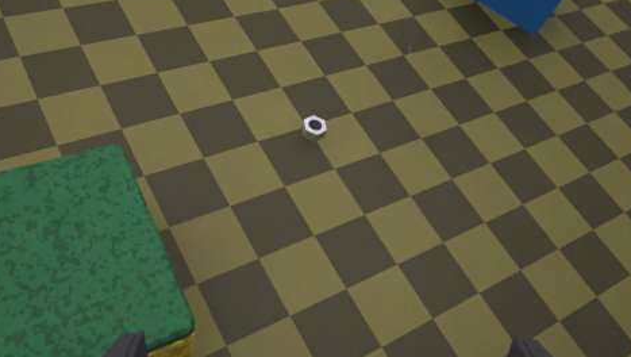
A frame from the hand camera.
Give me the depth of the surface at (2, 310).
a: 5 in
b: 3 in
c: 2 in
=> a
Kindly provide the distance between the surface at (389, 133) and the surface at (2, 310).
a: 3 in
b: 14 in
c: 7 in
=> c
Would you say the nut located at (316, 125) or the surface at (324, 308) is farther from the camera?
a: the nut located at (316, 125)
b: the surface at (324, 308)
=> a
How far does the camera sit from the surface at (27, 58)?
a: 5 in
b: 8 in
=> b
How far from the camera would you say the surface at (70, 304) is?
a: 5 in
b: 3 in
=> a
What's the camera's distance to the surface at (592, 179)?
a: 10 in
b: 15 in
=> a
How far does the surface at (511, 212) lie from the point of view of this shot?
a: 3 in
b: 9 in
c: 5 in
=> b
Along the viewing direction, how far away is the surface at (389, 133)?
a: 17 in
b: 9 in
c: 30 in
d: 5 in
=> b
